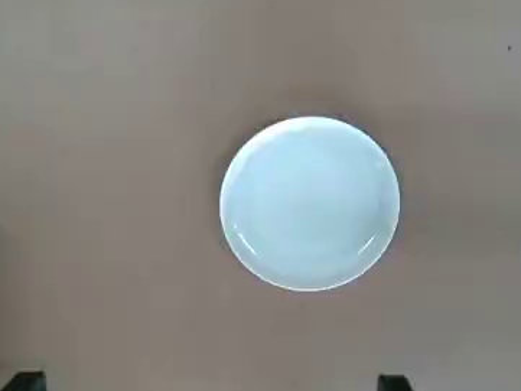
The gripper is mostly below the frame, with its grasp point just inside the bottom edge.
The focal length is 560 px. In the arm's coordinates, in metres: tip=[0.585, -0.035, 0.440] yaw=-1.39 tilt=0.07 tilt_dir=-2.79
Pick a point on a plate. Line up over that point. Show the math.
Plate: at (309, 202)
Going straight down, the gripper lands at: (238, 167)
Offset right in the picture ≈ 0.074 m
Offset up in the picture ≈ -0.039 m
Picture right, in the arm's axes = (cos(yaw), sin(yaw)) = (cos(-1.39), sin(-1.39)) = (0.180, -0.984)
Picture up, in the arm's axes = (-sin(yaw), cos(yaw)) = (0.984, 0.180)
Move = offset right × picture right + offset up × picture up = 0.074 × (0.180, -0.984) + (-0.039) × (0.984, 0.180) = (-0.025, -0.080) m
Goal = tip + move = (0.585, -0.035) + (-0.025, -0.080) = (0.560, -0.115) m
Length of the move = √((-0.025)² + (-0.080)²) = 0.084 m
Lined up before the move (within 0.02 m)? 0.084 ≥ 0.02, so no
